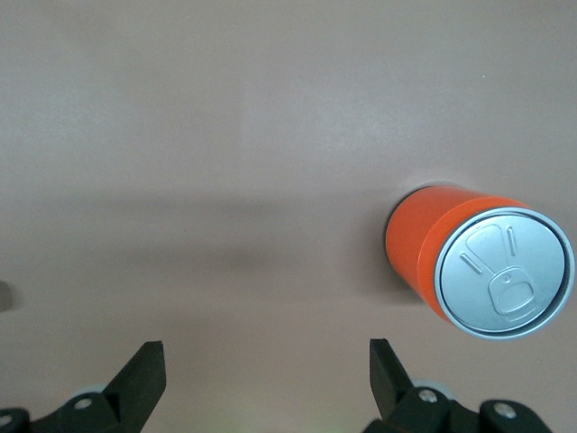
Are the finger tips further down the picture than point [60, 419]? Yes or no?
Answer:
no
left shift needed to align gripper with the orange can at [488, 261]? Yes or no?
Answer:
no
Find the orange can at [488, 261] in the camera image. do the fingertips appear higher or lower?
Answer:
lower
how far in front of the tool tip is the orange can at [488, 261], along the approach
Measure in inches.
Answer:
9.3 in
